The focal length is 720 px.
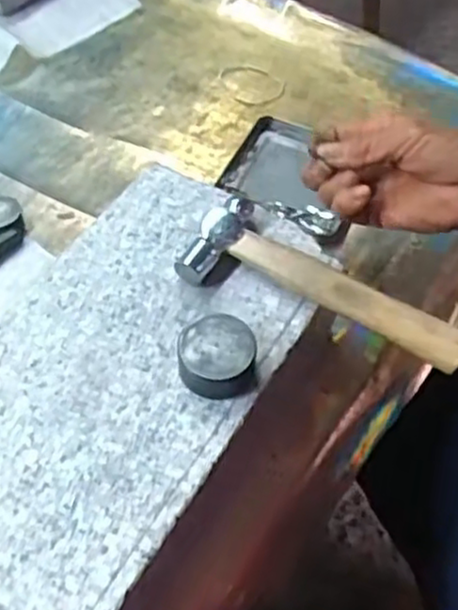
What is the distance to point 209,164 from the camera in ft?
1.891

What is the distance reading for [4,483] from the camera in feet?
1.106

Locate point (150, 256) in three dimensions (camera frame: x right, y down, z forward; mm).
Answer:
(-45, -28, 415)

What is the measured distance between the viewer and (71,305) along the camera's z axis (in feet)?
1.295

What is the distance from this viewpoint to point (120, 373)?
1.211ft

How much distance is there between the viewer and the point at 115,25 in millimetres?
676

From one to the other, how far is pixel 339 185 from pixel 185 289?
12.3 centimetres

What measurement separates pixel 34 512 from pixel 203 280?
0.481 ft

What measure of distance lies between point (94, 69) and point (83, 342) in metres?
0.364

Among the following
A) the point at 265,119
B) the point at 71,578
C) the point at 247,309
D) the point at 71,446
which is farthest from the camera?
the point at 265,119

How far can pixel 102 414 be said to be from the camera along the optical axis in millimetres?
357

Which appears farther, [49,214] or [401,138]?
[49,214]

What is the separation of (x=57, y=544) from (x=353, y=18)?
4.421 ft

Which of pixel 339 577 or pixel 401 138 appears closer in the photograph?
pixel 401 138

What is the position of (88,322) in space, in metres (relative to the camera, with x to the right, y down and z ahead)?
(-0.075, 0.009, 0.387)

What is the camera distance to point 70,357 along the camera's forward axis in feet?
1.229

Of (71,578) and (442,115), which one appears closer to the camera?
(71,578)

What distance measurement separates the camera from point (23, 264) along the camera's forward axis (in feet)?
1.664

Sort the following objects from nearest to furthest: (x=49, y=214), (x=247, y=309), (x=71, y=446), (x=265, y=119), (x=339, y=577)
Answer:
(x=71, y=446) → (x=247, y=309) → (x=49, y=214) → (x=265, y=119) → (x=339, y=577)

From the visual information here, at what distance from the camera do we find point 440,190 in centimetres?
42.3

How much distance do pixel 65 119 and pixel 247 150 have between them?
16.3cm

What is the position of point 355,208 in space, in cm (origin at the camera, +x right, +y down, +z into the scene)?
(7.7, -5.9, 43.9)

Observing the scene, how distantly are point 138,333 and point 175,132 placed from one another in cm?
26.0
